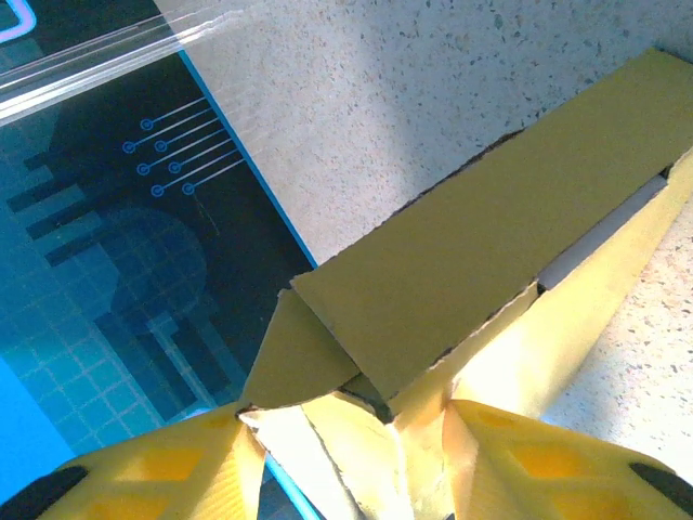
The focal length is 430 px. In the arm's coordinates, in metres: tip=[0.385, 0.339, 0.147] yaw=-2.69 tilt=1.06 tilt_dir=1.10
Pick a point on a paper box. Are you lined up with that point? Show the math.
Paper box: pixel (480, 297)
Spot straight below the gripper: (354, 421)
Offset right in the picture: about -0.001 m
Offset up in the picture: about 0.024 m
Picture right, in the arm's axes = (cos(yaw), sin(yaw)) = (cos(-2.69), sin(-2.69)) = (-0.900, -0.436)
Picture up, in the arm's axes = (-sin(yaw), cos(yaw)) = (0.436, -0.900)
Move = offset right * picture right + offset up * picture up = -0.001 * (-0.900, -0.436) + 0.024 * (0.436, -0.900) = (0.011, -0.021) m
Target = tip + move = (0.385, 0.339) + (0.011, -0.021) = (0.396, 0.318) m
Distance to move = sqrt(0.011^2 + (-0.021)^2) = 0.024 m
Lined up (within 0.02 m)? 0.024 >= 0.02, so no
